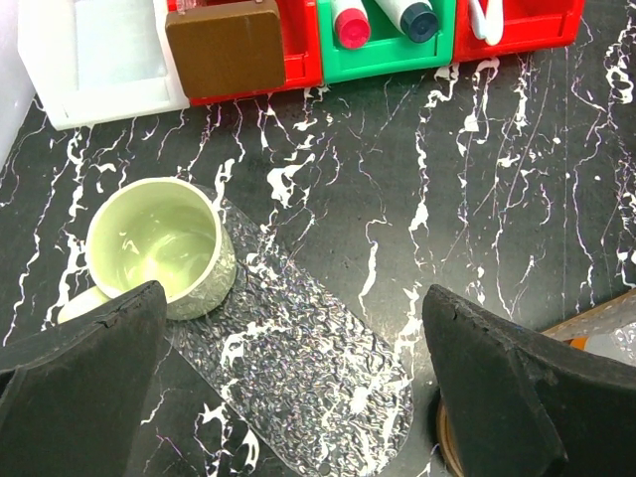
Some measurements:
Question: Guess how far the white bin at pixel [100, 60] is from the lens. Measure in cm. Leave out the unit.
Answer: 41.7

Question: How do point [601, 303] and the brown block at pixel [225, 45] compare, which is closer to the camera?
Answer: brown block at pixel [225, 45]

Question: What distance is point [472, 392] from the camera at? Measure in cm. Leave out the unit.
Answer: 10.9

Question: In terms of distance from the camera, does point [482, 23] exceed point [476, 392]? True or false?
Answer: True.

